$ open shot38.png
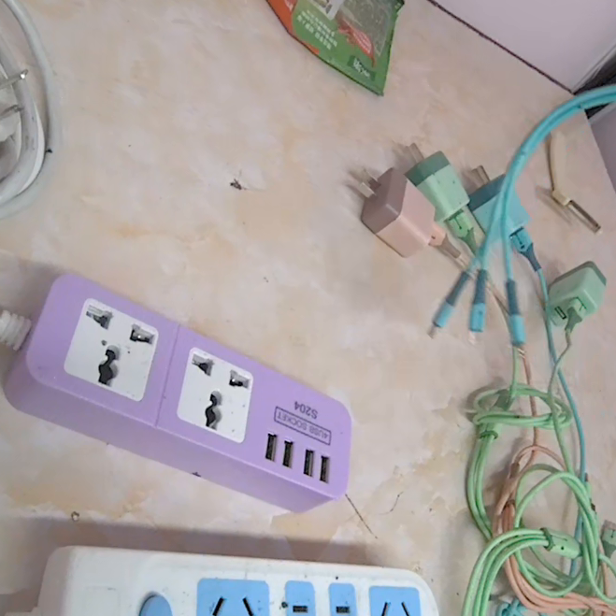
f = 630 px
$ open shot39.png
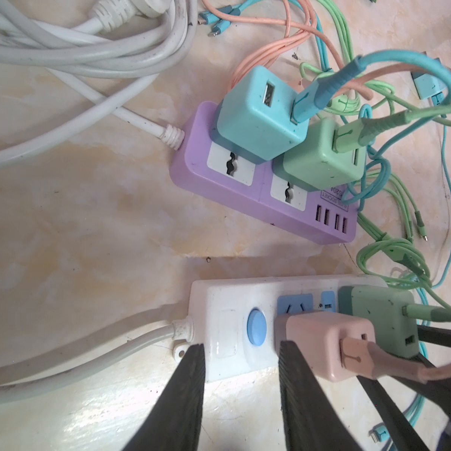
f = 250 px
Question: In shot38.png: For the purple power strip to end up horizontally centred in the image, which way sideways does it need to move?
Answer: right

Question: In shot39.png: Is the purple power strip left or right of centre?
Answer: right

